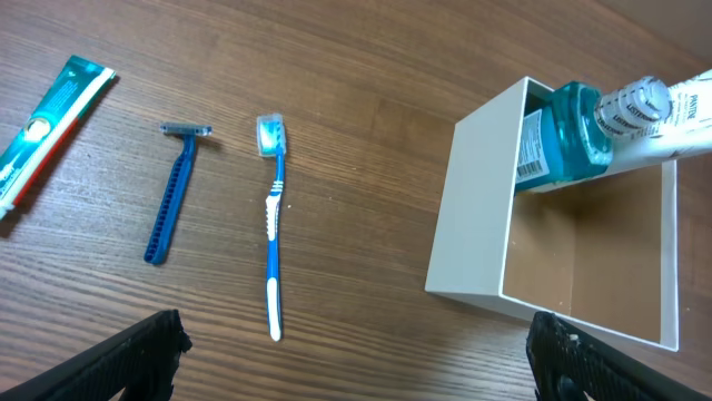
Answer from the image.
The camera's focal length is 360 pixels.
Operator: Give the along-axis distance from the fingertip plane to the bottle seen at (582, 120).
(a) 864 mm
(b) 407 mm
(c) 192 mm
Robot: c
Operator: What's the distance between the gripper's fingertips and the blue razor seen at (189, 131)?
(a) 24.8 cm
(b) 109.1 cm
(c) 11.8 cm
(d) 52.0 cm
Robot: a
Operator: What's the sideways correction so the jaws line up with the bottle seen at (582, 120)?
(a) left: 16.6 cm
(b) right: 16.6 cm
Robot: b
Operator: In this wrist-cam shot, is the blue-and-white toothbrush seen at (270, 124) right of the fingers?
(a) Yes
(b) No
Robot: b
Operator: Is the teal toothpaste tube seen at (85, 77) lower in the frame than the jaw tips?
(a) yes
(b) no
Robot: b
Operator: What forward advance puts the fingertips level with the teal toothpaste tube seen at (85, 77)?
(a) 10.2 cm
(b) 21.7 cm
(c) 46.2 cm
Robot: b
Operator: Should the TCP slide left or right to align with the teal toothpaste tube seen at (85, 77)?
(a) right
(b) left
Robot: b
